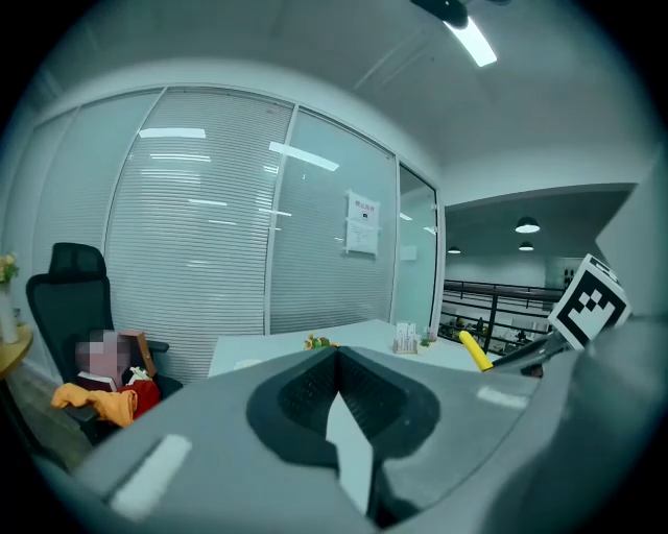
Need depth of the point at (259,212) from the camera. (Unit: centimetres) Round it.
Depth: 85cm.
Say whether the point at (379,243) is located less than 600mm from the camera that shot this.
no
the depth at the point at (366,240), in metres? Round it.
Around 1.22m.
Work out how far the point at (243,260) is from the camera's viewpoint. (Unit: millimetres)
Approximately 823mm.
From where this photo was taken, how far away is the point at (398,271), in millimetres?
1473mm.
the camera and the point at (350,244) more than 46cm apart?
yes
